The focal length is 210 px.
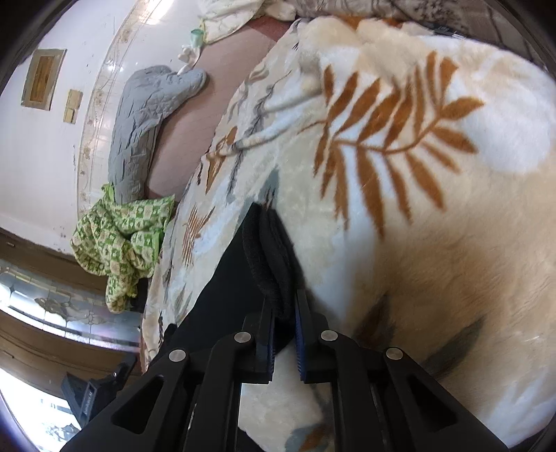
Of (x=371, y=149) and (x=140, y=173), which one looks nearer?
(x=371, y=149)

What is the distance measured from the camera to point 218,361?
2.59 inches

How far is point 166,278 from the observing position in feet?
1.67

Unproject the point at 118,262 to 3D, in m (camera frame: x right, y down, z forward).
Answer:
(-0.604, 0.085, 0.613)

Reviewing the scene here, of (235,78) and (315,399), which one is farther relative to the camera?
(235,78)

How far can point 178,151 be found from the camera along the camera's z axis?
583mm

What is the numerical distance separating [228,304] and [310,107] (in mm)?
201

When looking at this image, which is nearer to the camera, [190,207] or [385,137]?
[385,137]

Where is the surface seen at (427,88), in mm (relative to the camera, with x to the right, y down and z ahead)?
(78, -81, 74)

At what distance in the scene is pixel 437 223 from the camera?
73 mm

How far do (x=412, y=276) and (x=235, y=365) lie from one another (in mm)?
78

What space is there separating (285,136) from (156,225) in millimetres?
615

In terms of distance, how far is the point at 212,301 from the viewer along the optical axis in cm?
21.3

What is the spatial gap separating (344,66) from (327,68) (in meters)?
0.01

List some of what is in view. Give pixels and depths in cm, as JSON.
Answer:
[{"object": "blanket", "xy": [434, 174], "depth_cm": 7.6}, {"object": "grey quilted cover", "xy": [146, 122], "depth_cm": 45.8}, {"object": "pants", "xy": [268, 250], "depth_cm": 15.1}, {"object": "green patterned cloth", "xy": [122, 240], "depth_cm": 63.3}]

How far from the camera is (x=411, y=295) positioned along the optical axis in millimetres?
76

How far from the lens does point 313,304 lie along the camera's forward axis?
12.2cm

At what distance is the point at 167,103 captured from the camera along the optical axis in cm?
43.7
